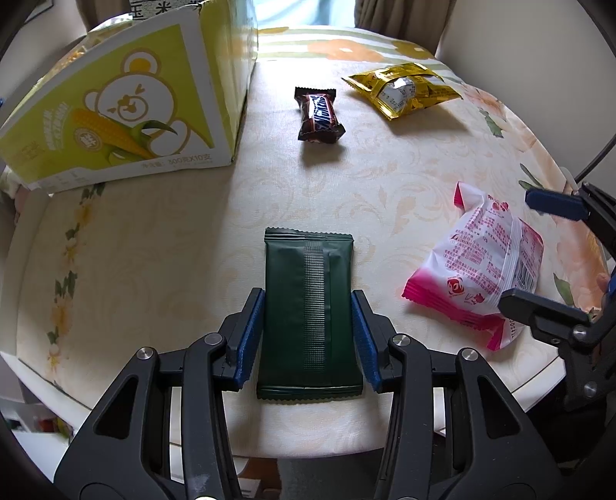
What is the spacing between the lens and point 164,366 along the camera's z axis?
0.208 ft

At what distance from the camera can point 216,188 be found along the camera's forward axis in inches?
6.21

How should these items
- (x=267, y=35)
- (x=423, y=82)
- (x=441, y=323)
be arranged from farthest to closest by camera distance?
(x=267, y=35), (x=423, y=82), (x=441, y=323)

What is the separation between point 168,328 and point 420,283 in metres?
0.143

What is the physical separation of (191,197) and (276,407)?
0.145 metres

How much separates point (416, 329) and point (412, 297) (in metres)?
0.019

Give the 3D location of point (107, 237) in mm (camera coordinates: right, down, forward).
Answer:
(-157, 2, 137)

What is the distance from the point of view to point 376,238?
142mm

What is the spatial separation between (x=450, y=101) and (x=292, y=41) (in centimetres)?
83.3

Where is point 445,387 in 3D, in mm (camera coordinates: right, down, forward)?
(50, 55, 62)

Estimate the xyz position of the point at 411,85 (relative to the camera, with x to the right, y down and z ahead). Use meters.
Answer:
(0.103, -0.150, 0.188)

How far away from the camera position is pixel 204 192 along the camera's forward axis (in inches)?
6.16

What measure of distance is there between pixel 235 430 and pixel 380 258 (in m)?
0.128

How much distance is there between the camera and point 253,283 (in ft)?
0.419

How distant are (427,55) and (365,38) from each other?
0.971 ft

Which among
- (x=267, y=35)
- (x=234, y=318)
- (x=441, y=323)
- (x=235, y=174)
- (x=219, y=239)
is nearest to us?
(x=234, y=318)

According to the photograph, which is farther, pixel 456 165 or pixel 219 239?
pixel 456 165

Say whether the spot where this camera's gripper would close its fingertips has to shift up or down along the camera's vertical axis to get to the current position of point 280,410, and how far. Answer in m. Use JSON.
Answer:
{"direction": "down", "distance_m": 0.054}

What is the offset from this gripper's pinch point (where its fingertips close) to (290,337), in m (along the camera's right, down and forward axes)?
(-0.009, 0.015, -0.022)

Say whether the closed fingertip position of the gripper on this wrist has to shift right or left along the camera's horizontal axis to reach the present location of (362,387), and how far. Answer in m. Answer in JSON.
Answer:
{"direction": "right", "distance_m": 0.027}

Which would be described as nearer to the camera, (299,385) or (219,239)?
(299,385)

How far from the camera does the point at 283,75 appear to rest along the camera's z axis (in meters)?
0.239

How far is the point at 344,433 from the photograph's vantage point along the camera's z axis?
8.9cm

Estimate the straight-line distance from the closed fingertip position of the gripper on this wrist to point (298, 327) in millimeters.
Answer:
23

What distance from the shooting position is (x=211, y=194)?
155 millimetres

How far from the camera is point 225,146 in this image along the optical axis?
156 millimetres

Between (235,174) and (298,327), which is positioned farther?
(235,174)
